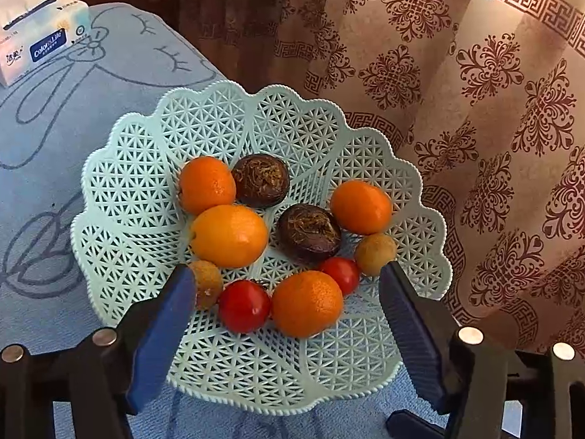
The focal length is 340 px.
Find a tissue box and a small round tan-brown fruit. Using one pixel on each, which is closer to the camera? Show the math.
Tissue box: at (26, 19), depth ~ 25.5 cm
Small round tan-brown fruit: at (375, 250), depth ~ 19.8 cm
Compare the depths: 19.8 < 25.5
Closer: small round tan-brown fruit
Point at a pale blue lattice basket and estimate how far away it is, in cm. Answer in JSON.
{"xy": [131, 230], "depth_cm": 18.1}
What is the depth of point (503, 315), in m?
0.478
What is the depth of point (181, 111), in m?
0.222
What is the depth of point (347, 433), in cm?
14.7
